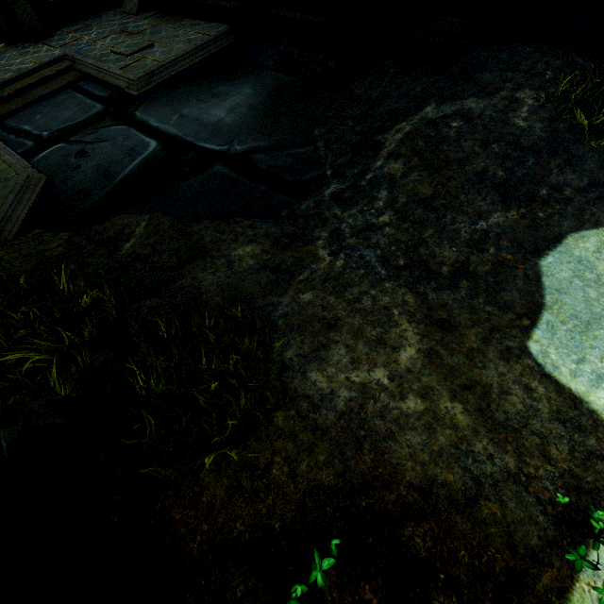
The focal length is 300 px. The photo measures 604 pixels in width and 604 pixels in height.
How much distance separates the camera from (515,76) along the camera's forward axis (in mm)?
4219

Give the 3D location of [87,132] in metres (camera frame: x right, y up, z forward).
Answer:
(-4.46, 3.52, 6.28)

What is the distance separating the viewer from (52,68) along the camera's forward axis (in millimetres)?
7754

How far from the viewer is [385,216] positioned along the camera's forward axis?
390 centimetres

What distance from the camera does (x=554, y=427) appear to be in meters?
2.28

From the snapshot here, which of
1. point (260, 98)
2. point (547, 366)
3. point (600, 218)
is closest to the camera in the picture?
point (547, 366)

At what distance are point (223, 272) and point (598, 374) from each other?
3.74 meters

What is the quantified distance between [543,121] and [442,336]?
3.29 metres

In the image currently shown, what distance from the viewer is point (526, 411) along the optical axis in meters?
2.36

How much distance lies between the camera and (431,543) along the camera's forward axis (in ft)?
6.07

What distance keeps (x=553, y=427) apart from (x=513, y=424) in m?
0.27

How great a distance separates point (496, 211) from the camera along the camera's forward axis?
3598mm

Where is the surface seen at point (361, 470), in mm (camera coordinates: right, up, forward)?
(427, -1200, 2150)

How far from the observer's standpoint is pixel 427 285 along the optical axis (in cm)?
331

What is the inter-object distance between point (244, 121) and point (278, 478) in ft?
20.1

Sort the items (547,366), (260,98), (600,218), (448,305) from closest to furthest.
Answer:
(547,366) < (448,305) < (600,218) < (260,98)

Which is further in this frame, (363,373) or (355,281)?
(355,281)

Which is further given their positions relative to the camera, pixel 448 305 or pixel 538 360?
pixel 448 305

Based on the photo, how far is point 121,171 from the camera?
5.42m

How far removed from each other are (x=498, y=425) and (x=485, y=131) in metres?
3.73

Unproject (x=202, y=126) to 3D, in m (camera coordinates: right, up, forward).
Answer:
(-1.95, 3.43, 5.92)

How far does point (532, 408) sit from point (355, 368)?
140 cm
